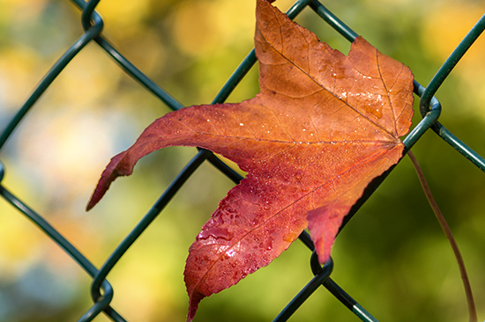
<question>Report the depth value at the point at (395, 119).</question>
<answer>approx. 0.169 m</answer>
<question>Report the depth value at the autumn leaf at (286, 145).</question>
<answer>approx. 0.170 m</answer>
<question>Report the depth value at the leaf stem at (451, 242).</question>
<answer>approx. 0.173 m</answer>
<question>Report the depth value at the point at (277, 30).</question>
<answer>approx. 0.165 m</answer>
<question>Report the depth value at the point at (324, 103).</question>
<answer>approx. 0.170 m</answer>
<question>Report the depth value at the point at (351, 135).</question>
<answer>approx. 0.170 m</answer>
